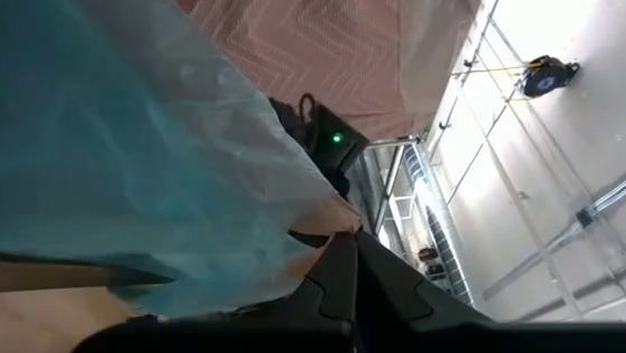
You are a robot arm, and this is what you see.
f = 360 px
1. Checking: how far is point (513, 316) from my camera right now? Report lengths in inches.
127.4 in
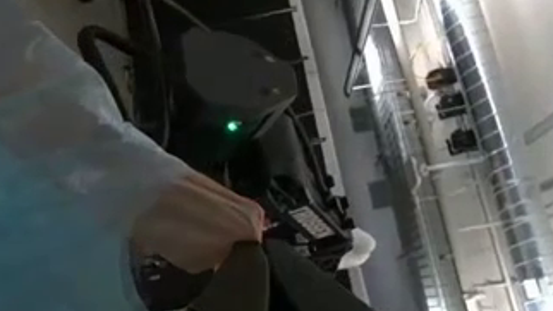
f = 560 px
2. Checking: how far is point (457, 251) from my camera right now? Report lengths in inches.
169.9 in
